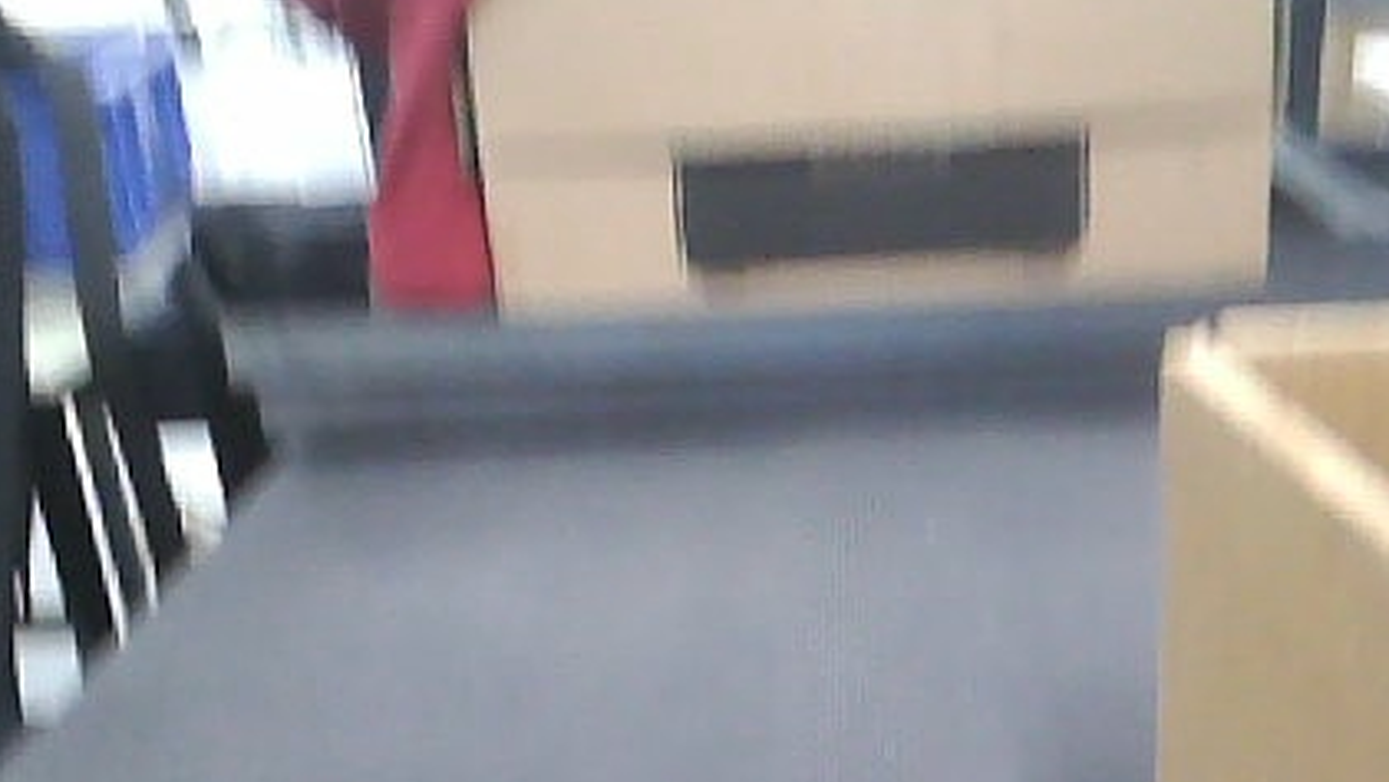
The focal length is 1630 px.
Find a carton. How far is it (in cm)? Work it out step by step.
Pixel: (895, 97)
Edge pixels: (477, 110), (1269, 85)
Span in the image = √((1269 - 477)² + (110 - 85)²) = 792 px
True span ≈ 44.2 cm
Depth = focal length × true span / span in the image = 1630 × 44.2 / 792 = 91.0 cm
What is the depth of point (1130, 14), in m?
0.898
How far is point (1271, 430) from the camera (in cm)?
38.4
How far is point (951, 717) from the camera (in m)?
0.659
